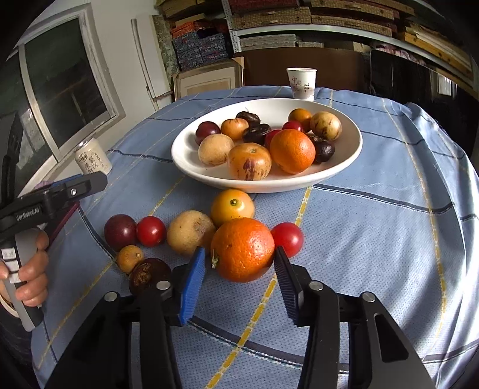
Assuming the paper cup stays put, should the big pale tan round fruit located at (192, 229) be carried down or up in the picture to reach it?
up
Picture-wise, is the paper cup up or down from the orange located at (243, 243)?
up
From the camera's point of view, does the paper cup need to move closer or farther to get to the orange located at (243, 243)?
closer
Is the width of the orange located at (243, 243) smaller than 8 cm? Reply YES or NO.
YES
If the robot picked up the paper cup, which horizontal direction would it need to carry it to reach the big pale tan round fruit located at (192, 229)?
left
